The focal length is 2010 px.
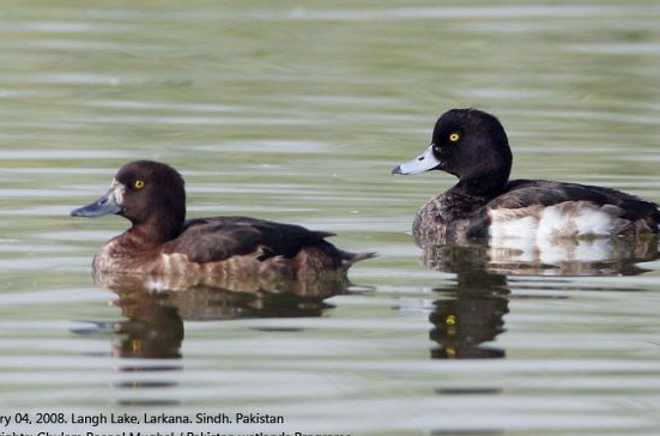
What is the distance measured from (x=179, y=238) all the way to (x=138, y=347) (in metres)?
1.63

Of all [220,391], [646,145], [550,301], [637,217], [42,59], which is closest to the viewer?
[220,391]

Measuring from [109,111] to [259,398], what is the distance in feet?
29.3

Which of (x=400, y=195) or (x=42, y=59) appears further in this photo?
(x=42, y=59)

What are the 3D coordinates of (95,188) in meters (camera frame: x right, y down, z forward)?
(-1.52, -0.19, 12.99)

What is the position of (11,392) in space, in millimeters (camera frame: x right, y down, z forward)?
(-1274, 697, 8045)

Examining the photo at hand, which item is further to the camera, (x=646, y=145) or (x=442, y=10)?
(x=442, y=10)

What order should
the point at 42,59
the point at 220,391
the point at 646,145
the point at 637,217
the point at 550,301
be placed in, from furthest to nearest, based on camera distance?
1. the point at 42,59
2. the point at 646,145
3. the point at 637,217
4. the point at 550,301
5. the point at 220,391

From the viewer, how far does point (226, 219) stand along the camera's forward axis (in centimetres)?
1043

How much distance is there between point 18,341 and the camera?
8912 mm

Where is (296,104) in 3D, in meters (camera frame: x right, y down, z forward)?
(-0.28, -0.96, 17.00)

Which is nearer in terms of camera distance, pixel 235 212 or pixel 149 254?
pixel 149 254

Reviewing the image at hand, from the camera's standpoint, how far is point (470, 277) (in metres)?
10.7

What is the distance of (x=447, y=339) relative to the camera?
8.99 m

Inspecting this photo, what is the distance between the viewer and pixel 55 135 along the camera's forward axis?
15198mm

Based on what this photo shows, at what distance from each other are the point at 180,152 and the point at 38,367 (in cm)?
632

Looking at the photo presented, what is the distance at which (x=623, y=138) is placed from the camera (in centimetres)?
1547

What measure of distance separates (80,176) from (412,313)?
176 inches

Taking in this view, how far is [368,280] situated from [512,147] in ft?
15.9

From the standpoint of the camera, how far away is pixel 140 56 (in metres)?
19.7

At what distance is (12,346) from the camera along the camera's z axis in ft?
28.9

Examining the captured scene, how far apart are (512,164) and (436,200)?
62.7 inches

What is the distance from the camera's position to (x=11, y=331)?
9131 mm
